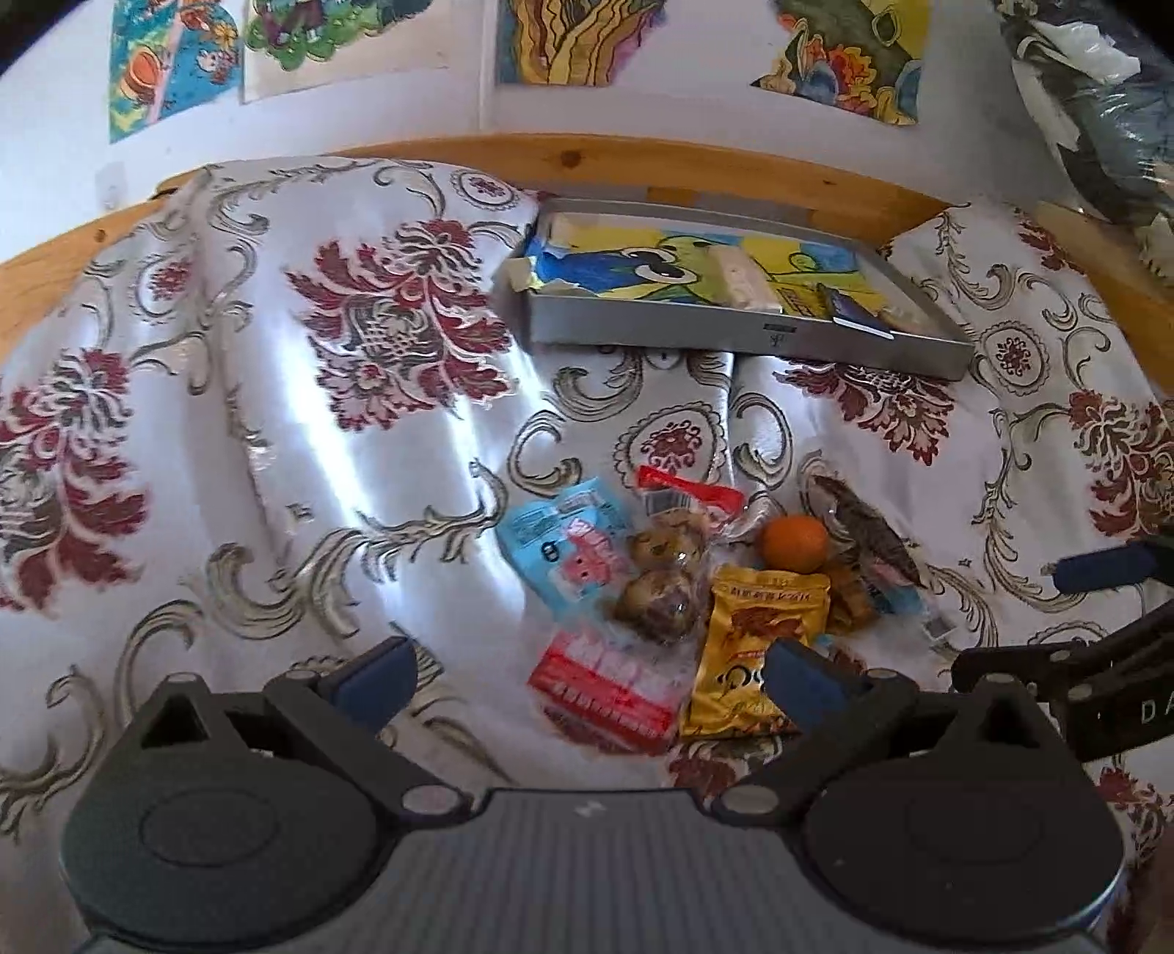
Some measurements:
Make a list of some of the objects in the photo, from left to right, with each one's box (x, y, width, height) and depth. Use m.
1. blue snack bag: [497, 478, 135, 139], 0.269 m
2. gray tray: [525, 198, 449, 182], 0.350 m
3. colorful drawing: [528, 214, 361, 104], 0.463 m
4. red snack package: [528, 625, 161, 129], 0.216 m
5. brown wrapped pastry: [616, 569, 82, 75], 0.231 m
6. brown wrapped pastry: [629, 525, 73, 50], 0.254 m
7. yellow snack bag: [680, 565, 151, 173], 0.264 m
8. orange fruit: [758, 514, 71, 60], 0.279 m
9. clear plastic snack bag: [804, 473, 151, 175], 0.260 m

